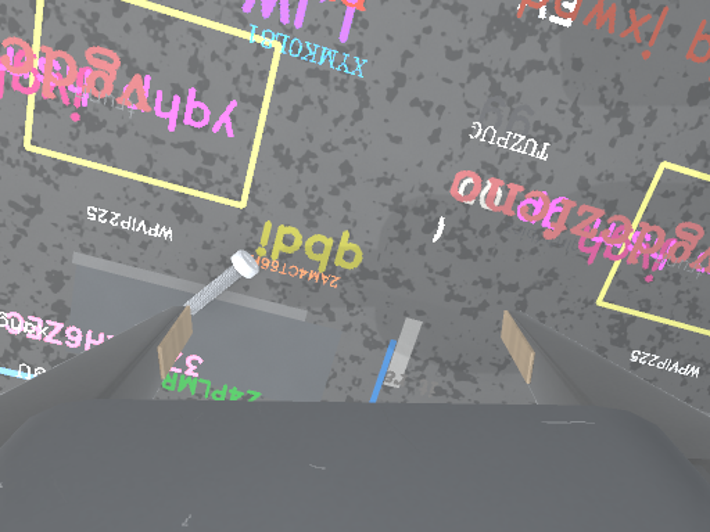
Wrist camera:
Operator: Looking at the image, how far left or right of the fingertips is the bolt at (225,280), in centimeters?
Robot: 5 to the left
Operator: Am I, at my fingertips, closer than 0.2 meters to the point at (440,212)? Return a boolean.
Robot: true
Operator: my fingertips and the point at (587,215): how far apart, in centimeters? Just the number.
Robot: 12
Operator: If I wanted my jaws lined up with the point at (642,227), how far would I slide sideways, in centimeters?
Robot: 12 to the right
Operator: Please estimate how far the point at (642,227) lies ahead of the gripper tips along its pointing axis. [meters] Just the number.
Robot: 0.06
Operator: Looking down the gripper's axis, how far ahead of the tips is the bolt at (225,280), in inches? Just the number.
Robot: 2
